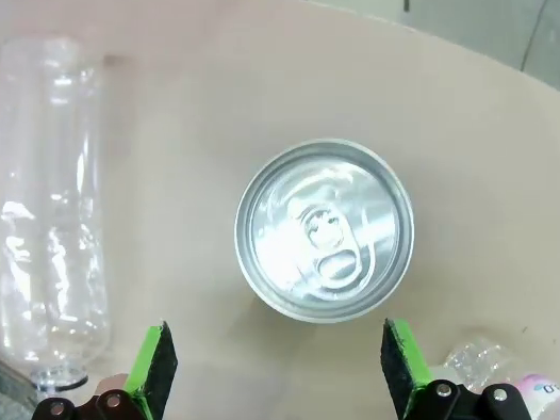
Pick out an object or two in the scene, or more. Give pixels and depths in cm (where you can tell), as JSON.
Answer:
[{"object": "dark Pepsi can", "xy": [324, 231], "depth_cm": 11.6}, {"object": "clear plastic bottle", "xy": [44, 213]}]

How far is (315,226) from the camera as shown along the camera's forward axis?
4.56 inches

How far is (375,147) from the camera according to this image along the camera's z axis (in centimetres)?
24.3

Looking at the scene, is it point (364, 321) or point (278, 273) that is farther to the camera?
point (364, 321)

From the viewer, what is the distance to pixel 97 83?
257 millimetres

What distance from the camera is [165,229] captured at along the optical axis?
251 millimetres

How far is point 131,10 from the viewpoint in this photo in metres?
0.258

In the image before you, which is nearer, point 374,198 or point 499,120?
point 374,198

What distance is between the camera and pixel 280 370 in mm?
244

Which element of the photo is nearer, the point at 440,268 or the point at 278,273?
the point at 278,273

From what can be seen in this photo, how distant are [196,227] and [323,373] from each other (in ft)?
0.423

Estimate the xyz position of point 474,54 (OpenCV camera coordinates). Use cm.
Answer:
(14.0, -11.3, 24.1)

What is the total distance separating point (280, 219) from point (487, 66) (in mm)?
222

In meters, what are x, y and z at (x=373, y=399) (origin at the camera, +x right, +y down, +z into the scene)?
(0.065, 0.129, 0.239)

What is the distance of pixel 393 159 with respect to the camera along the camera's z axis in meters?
0.243

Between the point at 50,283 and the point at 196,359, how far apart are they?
0.115 metres

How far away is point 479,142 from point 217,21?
7.89 inches

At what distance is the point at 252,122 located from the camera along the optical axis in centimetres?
24.9
